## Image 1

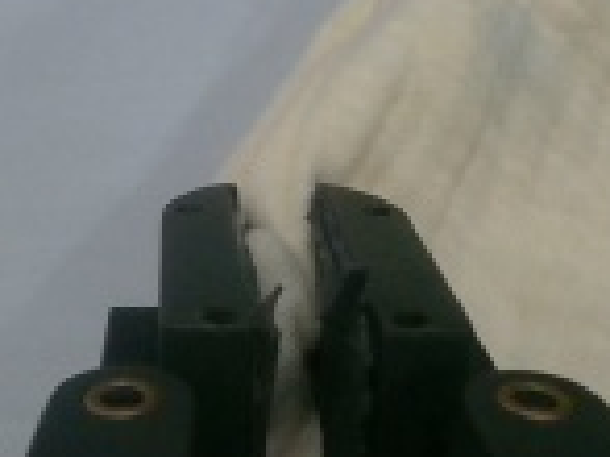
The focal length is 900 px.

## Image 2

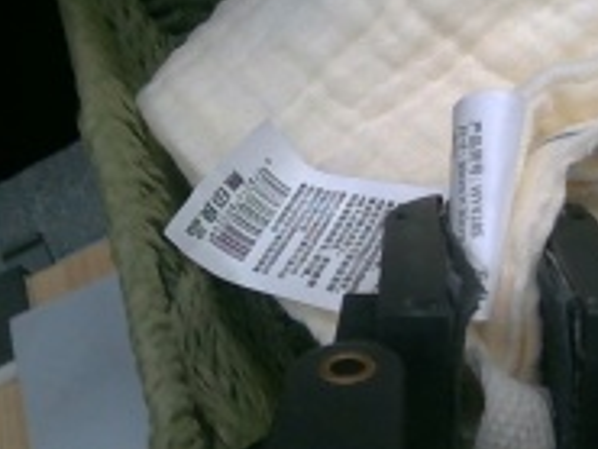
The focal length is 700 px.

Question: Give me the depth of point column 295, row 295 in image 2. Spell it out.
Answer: Twelve centimetres.

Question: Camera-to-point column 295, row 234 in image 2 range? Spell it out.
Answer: Thirteen centimetres.

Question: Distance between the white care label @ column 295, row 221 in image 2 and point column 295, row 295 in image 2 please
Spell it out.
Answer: Two centimetres.

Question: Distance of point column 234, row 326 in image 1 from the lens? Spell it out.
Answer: Eight centimetres.

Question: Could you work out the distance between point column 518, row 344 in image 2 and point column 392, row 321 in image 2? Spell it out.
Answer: Two centimetres.

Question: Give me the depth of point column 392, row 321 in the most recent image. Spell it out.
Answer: Eight centimetres.

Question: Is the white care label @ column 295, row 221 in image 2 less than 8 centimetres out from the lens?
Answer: Nope.

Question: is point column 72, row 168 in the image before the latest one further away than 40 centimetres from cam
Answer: Nope.

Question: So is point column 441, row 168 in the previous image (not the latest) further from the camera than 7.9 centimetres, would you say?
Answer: Yep.

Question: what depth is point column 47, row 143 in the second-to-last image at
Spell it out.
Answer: Sixteen centimetres.

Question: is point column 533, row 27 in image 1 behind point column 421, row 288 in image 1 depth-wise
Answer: Yep.

